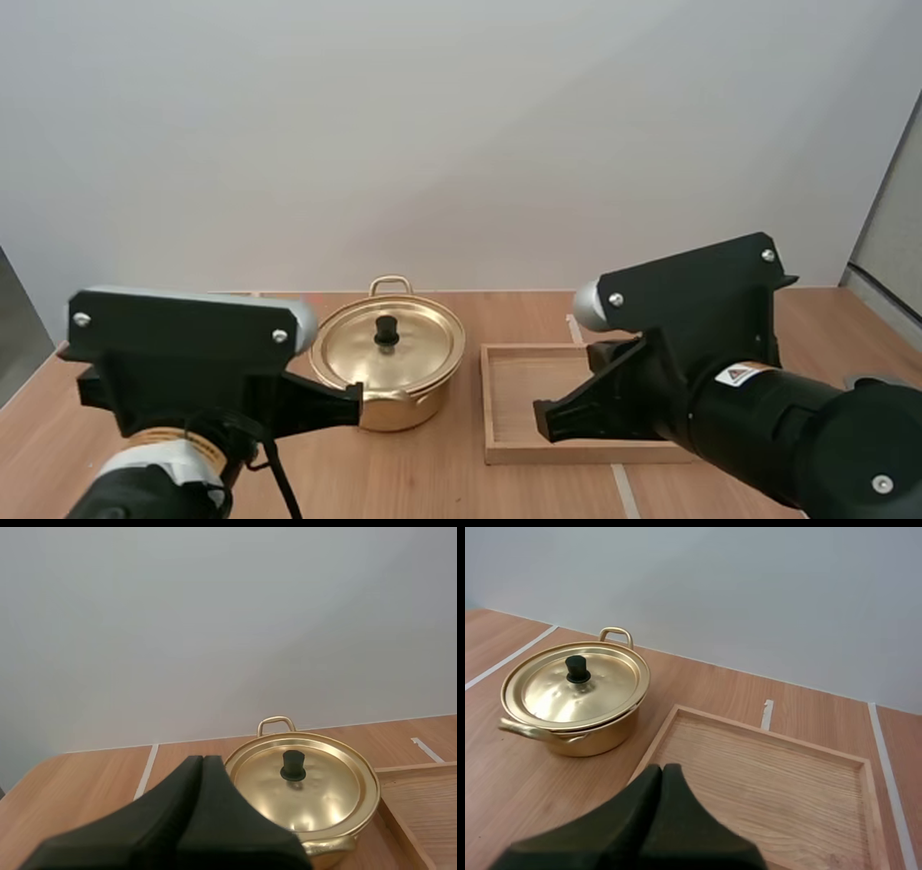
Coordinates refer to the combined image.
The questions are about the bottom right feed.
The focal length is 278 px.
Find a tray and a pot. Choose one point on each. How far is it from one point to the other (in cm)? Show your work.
Tray: at (772, 784), depth ≈ 32.4 cm
Pot: at (573, 699), depth ≈ 31.1 cm
Difference in the image plane ≈ 24.9 cm
Depth difference = 32.4 - 31.1 = 1.3 cm
Total distance = √(difference in the image plane² + depth difference²) = √(24.9² + 1.3²) = 24.9 cm
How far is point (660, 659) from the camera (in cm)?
51.1
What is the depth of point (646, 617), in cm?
49.2
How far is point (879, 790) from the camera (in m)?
0.338
